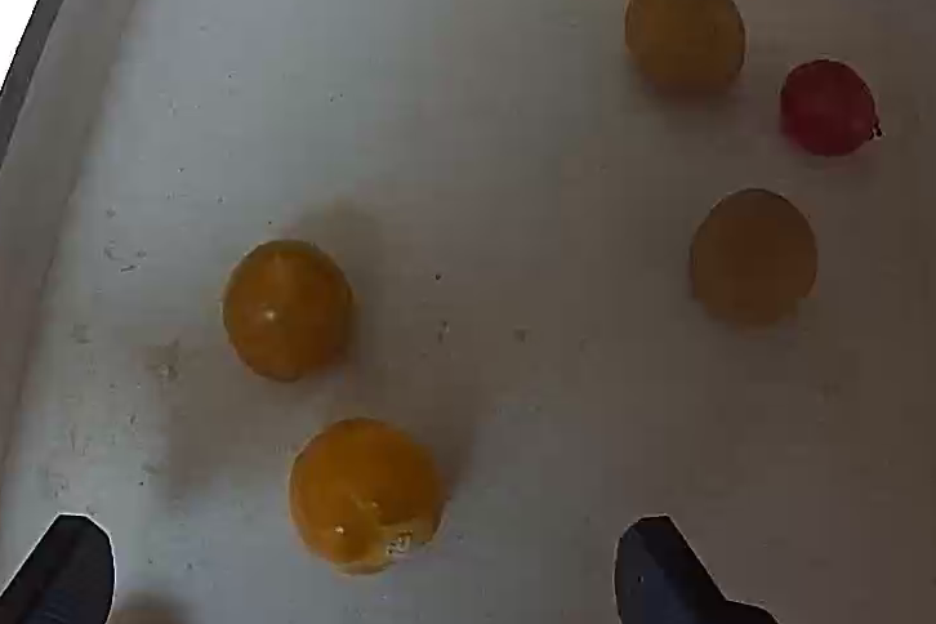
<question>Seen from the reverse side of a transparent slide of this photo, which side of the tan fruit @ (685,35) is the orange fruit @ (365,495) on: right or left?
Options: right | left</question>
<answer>right</answer>
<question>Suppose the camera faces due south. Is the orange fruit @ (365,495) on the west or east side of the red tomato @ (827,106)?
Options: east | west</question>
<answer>east</answer>
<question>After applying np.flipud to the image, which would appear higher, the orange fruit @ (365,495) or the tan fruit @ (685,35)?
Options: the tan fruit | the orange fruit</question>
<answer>the orange fruit</answer>
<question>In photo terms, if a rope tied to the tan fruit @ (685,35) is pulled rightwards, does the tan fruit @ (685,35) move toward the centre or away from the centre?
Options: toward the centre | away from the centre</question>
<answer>away from the centre</answer>
